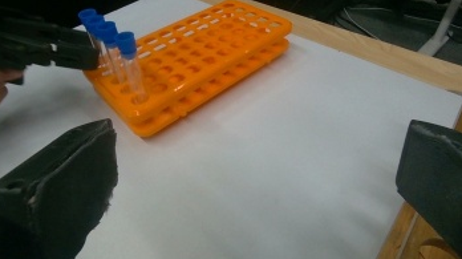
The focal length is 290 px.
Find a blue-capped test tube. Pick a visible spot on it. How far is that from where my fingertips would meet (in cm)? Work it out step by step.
Where the fingertips would meet: at (249, 130), depth ≈ 11.2 cm
Blue-capped test tube: at (126, 37), depth ≈ 24.3 cm
Forward = object depth - fingertip depth = 24.3 - 11.2 = 13.1 cm
Right of the fingertips ≈ -9.3 cm
Down from the fingertips ≈ -7.1 cm
Distance = √(forward² + right² + down²) = √(13.1² + (-9.3)² + (-7.1)²) = 17.6 cm
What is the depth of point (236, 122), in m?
0.319
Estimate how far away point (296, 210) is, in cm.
24.2
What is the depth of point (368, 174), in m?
0.261
